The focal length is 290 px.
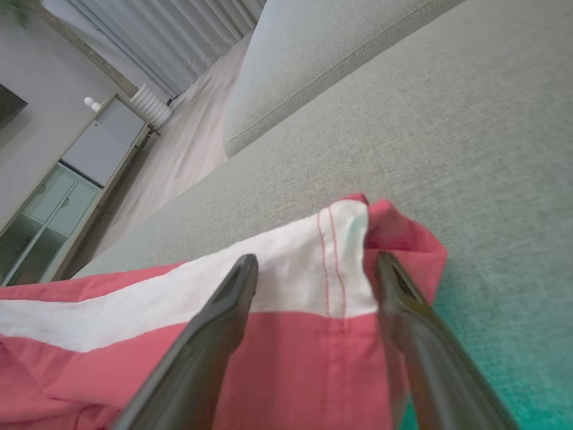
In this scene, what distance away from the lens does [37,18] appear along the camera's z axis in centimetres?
281.5

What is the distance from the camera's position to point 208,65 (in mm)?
3534

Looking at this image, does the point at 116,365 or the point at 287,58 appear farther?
the point at 287,58

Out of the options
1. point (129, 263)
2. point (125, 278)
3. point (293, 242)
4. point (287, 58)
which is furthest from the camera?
point (287, 58)

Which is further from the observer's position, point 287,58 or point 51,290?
point 287,58

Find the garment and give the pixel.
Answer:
[311, 335]

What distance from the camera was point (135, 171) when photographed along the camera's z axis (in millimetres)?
2803

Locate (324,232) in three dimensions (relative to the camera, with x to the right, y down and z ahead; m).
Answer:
(0.013, 0.006, 0.102)

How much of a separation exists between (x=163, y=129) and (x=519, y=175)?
3.344 m

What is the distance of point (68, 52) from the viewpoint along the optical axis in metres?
2.960

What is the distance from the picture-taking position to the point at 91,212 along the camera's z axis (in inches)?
84.39

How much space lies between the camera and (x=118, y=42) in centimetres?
343.4

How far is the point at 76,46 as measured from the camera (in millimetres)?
2799

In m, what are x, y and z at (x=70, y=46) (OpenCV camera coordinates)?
(-2.042, -1.597, 2.997)

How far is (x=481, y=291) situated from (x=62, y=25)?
368.4cm

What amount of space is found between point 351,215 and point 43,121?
3.186m

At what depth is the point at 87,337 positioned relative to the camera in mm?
156

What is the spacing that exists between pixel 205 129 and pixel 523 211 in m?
2.139
